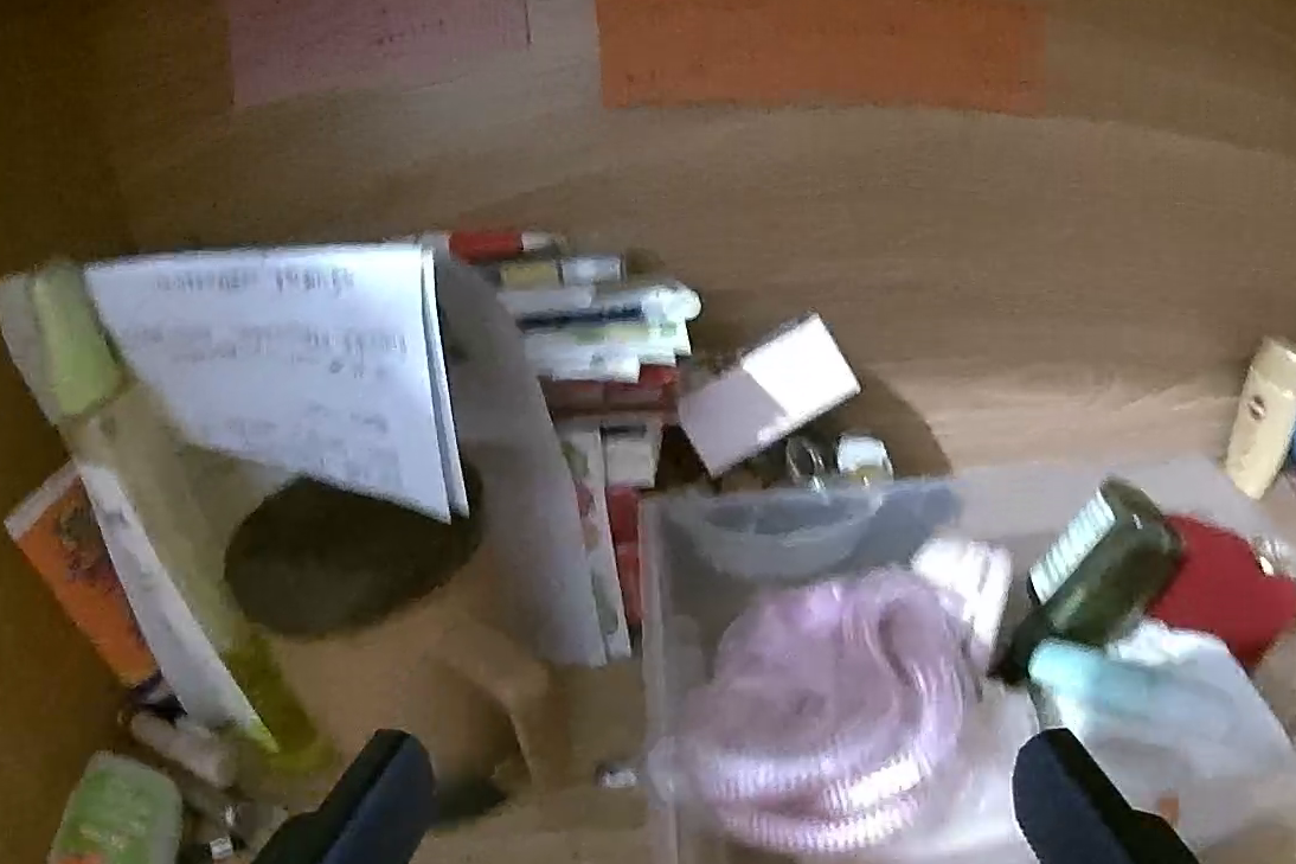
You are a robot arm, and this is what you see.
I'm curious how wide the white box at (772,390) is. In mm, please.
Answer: Close to 37 millimetres.
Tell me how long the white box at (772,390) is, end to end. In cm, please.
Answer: Estimated 7.0 centimetres.
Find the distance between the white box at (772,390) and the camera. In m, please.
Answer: I'd estimate 0.287 metres.
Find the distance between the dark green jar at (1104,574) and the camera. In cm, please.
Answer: The depth is 22.1 centimetres.
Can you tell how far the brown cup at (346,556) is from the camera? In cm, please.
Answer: Somewhere near 18.7 centimetres.
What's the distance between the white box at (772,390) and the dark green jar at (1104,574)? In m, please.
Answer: 0.145 metres
